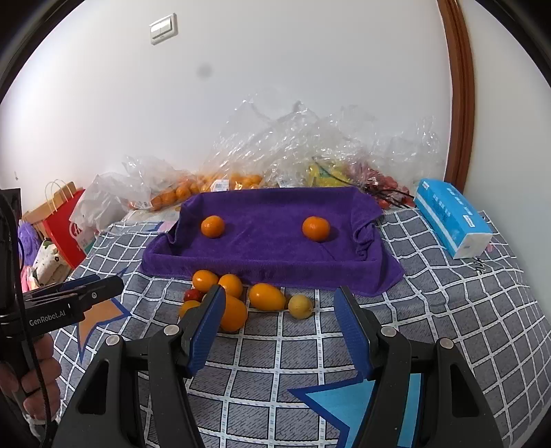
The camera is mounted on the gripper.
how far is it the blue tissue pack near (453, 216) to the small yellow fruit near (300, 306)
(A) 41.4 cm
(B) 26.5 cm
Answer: B
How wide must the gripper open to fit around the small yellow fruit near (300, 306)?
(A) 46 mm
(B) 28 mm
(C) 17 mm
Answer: B
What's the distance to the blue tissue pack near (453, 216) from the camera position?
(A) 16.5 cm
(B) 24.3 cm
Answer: B
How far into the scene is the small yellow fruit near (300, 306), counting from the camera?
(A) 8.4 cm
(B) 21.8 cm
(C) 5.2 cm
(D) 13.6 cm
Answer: B
